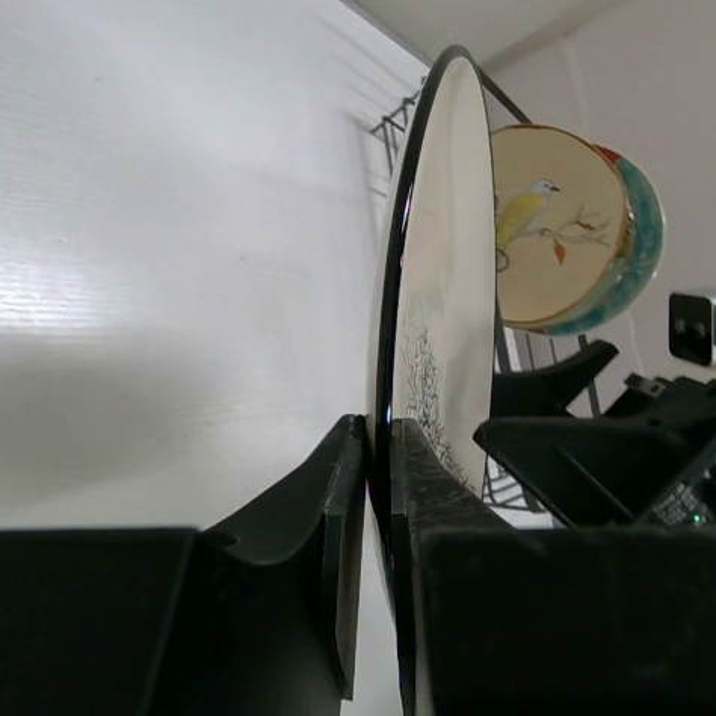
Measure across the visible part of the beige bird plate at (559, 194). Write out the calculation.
True size ≈ 18.4 cm
Opposite edges: (559, 129), (564, 319)
Size in pixels = sqrt((564 - 559)^2 + (319 - 129)^2) = 190 px
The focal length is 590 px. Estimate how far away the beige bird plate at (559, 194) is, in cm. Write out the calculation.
Distance = focal length * true size / size in pixels = 590 * 18.4 / 190 = 57.1 cm
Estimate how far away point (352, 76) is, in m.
0.575
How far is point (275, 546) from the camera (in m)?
0.070
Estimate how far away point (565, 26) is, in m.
0.790
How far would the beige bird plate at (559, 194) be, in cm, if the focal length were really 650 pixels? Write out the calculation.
Distance = focal length * true size / size in pixels = 650 * 18.4 / 190 = 62.9 cm
